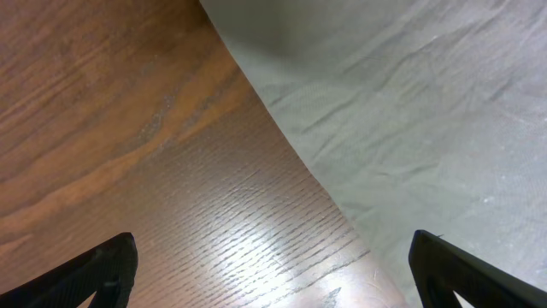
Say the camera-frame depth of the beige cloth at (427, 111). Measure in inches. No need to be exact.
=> 8 in
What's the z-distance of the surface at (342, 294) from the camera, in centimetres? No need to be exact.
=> 23 cm
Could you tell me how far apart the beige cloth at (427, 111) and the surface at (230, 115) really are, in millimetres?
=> 142 mm
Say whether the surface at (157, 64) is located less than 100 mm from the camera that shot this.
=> no
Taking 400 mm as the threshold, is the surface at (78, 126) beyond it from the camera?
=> no
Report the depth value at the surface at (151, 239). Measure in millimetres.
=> 224 mm
